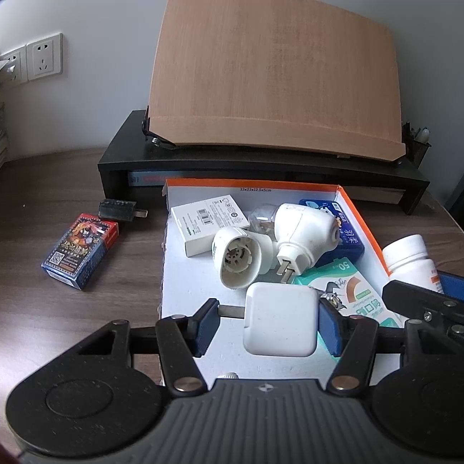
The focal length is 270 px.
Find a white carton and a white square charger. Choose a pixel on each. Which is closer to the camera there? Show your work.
White carton: at (212, 222), depth ≈ 28.9 cm
White square charger: at (280, 323), depth ≈ 13.4 cm
Depths: 13.4 < 28.9
Closer: white square charger
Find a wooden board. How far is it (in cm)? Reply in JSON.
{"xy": [276, 78], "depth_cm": 31.8}
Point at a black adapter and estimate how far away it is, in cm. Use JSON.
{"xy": [117, 211], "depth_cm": 27.5}
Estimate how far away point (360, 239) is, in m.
0.310
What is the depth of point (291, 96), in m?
0.329
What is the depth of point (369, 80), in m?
0.354
